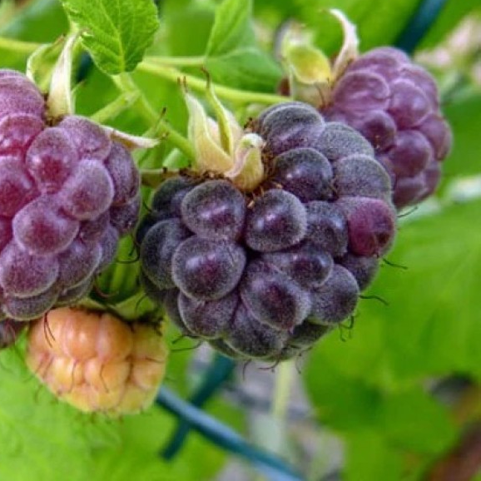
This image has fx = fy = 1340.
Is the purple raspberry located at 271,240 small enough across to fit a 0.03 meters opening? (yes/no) Yes
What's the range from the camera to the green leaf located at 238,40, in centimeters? 12.5 centimeters
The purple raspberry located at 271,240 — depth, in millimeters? 95 millimeters
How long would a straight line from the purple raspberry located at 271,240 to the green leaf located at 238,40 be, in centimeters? 3.5 centimeters
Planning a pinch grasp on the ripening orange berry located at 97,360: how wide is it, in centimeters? 1.1 centimeters
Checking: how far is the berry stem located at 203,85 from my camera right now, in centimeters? 11.4 centimeters
